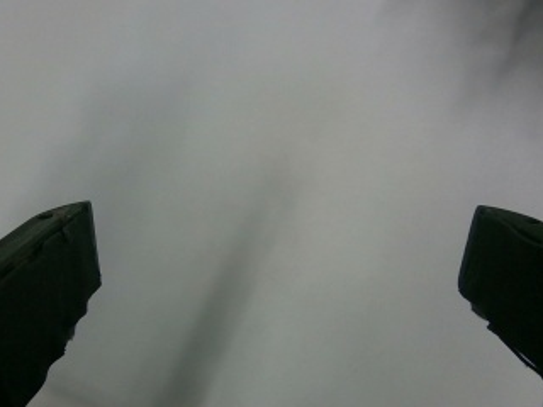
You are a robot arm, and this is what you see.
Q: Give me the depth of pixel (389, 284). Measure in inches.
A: ~8.6 in
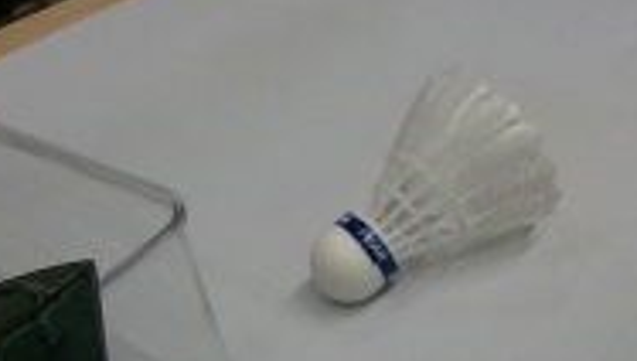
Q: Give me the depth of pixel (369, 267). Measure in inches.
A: ~9.1 in
